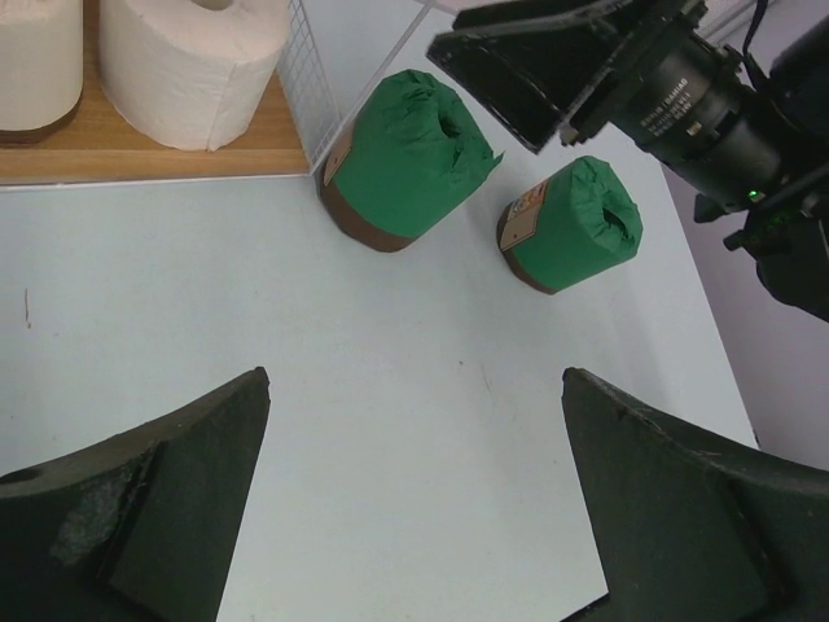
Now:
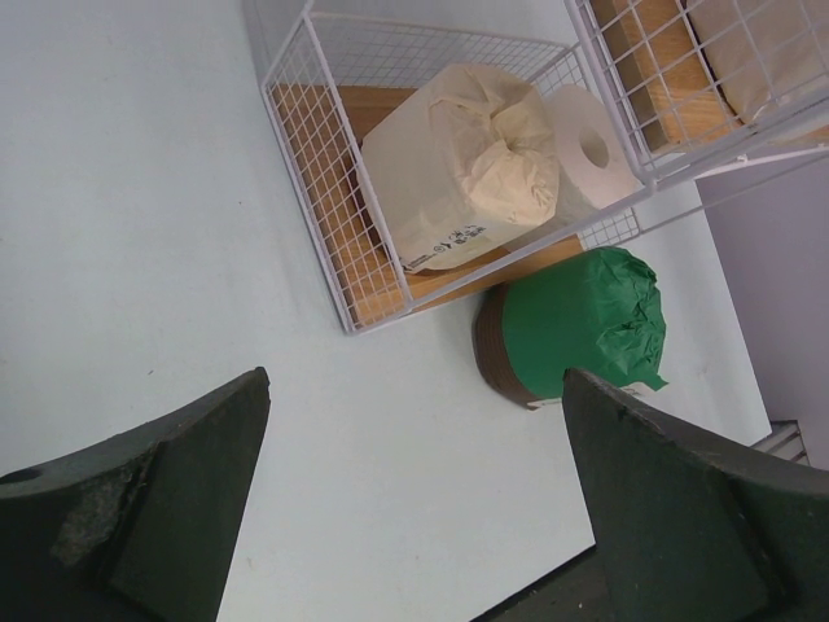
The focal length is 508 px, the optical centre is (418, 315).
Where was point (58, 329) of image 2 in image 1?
[99, 410]
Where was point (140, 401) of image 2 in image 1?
hidden
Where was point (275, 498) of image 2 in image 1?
[277, 559]
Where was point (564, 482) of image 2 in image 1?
[552, 546]
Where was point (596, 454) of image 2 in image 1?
on the gripper
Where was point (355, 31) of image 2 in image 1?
hidden
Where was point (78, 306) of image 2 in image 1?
[116, 390]
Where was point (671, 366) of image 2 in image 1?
hidden
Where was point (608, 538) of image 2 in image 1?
on the gripper
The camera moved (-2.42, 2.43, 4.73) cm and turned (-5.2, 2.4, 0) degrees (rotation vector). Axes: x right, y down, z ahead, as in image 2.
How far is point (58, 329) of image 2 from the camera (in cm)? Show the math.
Match in image 1: (99, 410)
Lens distortion: small
With the camera's turn undone = (99, 410) rotated by (5.2, -2.4, 0) degrees = (73, 365)
Shift in y = 365 - 329 = 36 px
Pixels from centre = 365 - 315 = 50 px
Depth = (focal length · move down - pixels from centre · move ahead) / shift = (508 · 2.43 - 50 · 4.73) / 36 = (1234.44 - 236.5) / 36 = 997.94 / 36 = 27.7 cm
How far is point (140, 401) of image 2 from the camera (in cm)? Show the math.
Match in image 1: hidden, so can't triangulate
Depth ≈ 28.1 cm
